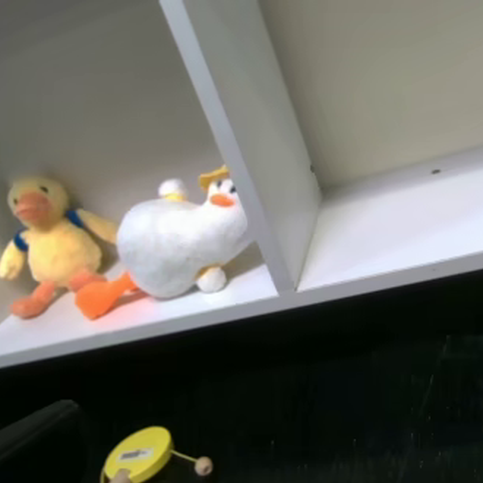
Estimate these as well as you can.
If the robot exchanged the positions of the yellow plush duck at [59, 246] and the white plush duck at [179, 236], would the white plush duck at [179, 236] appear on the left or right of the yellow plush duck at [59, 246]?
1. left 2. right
1
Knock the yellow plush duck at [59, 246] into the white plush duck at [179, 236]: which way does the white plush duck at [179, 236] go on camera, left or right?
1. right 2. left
1
